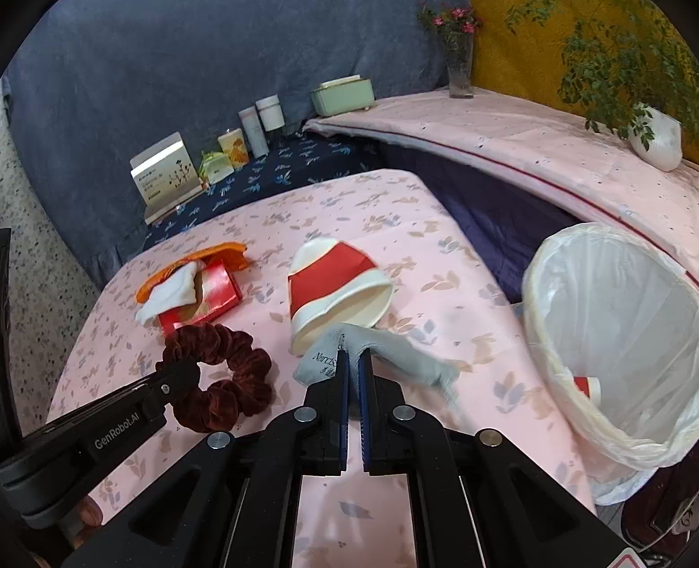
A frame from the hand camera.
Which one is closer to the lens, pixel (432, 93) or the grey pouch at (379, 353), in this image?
The grey pouch at (379, 353) is closer to the camera.
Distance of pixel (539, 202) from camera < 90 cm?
yep
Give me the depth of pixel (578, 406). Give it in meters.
0.112 m or so.
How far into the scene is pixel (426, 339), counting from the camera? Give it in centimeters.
Pixel (426, 339) sits about 19.7 cm away.
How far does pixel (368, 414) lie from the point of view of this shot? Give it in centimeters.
I'd estimate 7.9 cm.
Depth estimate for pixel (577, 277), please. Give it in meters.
I'd estimate 0.249 m.
